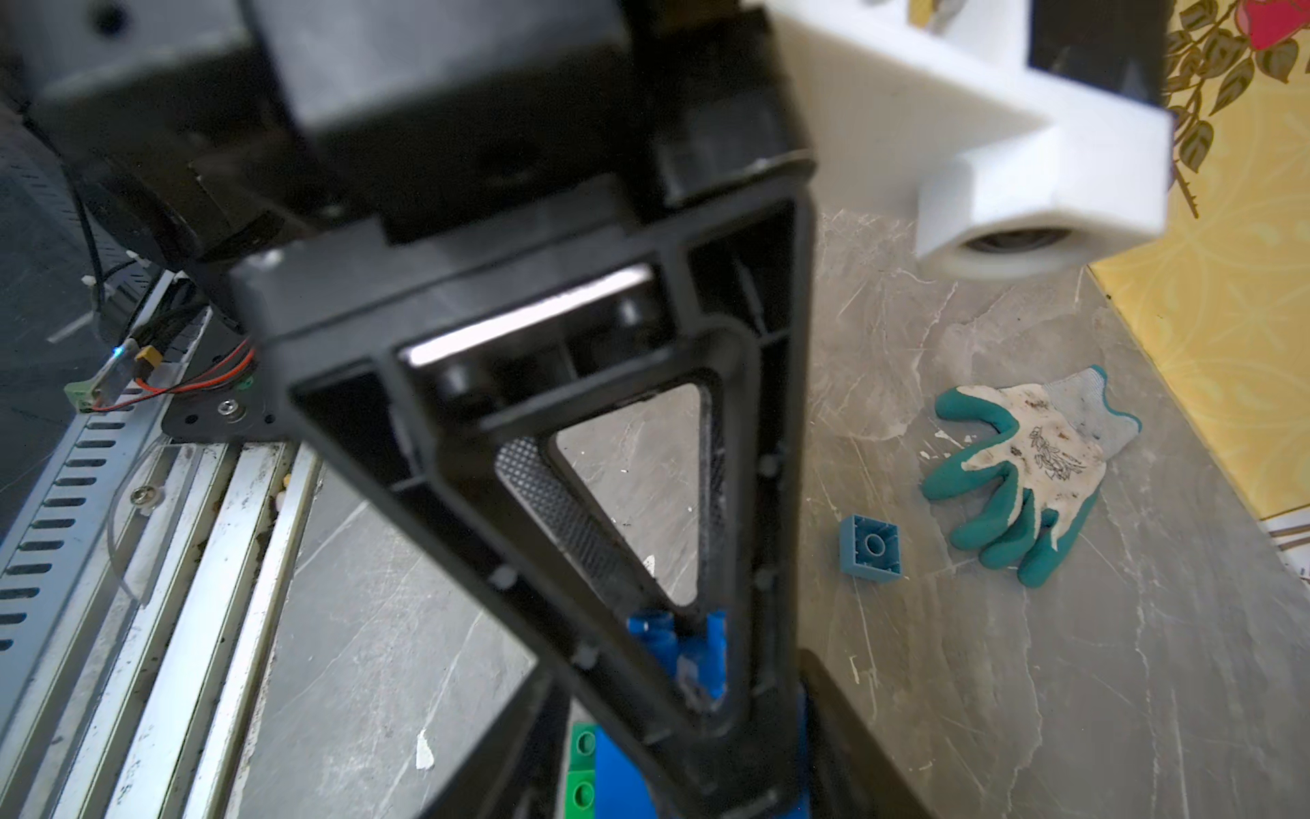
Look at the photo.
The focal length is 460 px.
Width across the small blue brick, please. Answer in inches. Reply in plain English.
It measures about 1.5 inches.
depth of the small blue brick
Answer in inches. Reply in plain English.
Depth: 11.8 inches.
